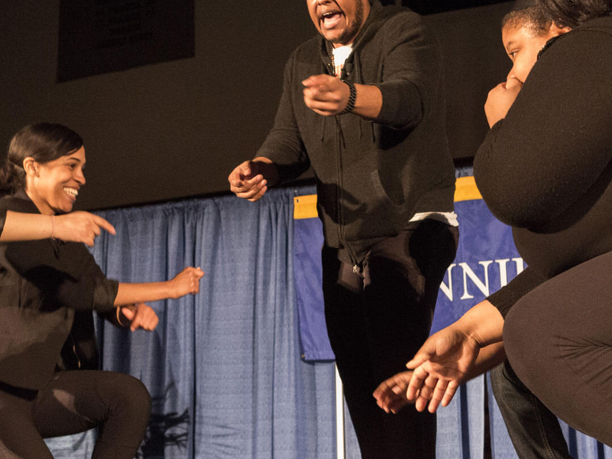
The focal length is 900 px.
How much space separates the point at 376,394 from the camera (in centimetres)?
139

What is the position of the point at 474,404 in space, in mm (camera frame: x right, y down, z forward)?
(832, 867, 4480)

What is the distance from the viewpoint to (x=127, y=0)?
5829 mm

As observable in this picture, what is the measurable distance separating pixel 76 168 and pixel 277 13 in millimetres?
2863

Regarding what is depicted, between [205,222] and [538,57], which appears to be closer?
[538,57]

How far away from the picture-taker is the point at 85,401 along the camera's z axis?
2583 millimetres

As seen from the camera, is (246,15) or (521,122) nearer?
(521,122)

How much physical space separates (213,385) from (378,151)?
3.03m

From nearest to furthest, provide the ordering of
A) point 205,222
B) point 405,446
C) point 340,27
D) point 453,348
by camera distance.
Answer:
point 453,348
point 405,446
point 340,27
point 205,222

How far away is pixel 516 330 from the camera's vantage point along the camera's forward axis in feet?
4.07

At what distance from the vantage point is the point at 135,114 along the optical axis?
223 inches

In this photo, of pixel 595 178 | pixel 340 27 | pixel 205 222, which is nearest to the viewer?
pixel 595 178

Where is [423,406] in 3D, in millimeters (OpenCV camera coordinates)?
(184, 277, 1411)

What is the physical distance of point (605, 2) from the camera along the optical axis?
1.35m

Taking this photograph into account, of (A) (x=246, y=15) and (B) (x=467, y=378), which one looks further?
(A) (x=246, y=15)

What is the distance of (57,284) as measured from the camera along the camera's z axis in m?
2.62

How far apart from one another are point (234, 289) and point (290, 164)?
9.00 ft

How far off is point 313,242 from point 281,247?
0.25 meters

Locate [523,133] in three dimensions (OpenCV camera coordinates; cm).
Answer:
(29, -13, 122)

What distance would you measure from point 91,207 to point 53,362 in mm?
3172

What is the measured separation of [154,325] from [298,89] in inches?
30.8

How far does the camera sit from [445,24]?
495 cm

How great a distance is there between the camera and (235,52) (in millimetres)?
5479
